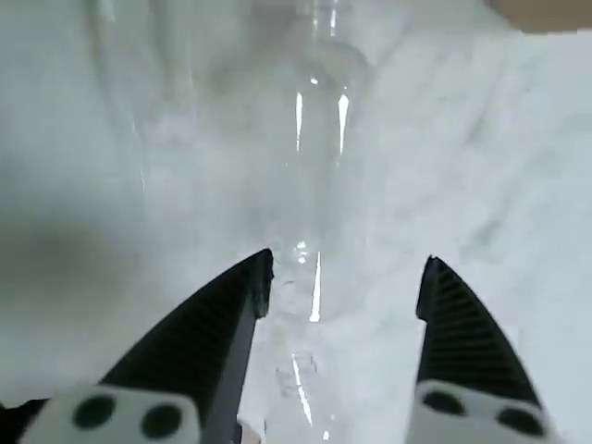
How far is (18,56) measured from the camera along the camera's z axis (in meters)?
0.164

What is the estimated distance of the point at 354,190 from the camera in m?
0.186

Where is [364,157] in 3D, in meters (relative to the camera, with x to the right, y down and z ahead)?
(0.026, -0.028, 0.182)

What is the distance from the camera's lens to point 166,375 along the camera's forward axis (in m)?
0.084

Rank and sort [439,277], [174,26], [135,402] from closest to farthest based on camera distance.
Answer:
[135,402]
[439,277]
[174,26]

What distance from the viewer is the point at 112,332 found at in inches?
7.81

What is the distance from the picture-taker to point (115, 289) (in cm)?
19.2

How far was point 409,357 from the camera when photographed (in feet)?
0.695

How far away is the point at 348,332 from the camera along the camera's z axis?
206 millimetres

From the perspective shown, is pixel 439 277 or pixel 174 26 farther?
pixel 174 26

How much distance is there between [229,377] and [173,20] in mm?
137

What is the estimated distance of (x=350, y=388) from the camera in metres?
0.215

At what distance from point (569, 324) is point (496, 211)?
7.5 cm

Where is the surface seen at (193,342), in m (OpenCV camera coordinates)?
(-0.025, 0.027, 0.094)

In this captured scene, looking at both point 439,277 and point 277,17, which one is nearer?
point 439,277

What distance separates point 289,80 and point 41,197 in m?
0.117

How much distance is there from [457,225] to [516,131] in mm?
47
